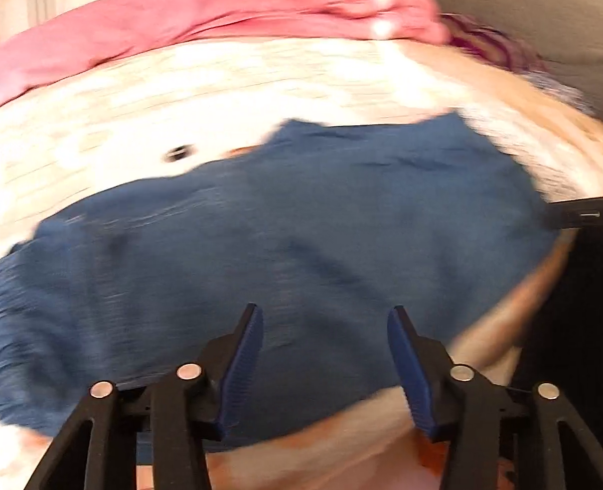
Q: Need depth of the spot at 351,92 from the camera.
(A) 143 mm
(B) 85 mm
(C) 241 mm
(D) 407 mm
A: (D)
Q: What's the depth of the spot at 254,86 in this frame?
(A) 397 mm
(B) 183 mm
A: (A)
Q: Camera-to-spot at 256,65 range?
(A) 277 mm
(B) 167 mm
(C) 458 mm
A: (C)
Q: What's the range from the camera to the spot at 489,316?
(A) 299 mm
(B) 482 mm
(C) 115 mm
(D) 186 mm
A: (D)
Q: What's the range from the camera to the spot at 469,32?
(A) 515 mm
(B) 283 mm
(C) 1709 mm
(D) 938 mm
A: (D)
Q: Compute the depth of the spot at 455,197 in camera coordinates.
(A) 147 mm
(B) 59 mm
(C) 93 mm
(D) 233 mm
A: (D)
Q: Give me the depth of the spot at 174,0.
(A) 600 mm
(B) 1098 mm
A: (A)
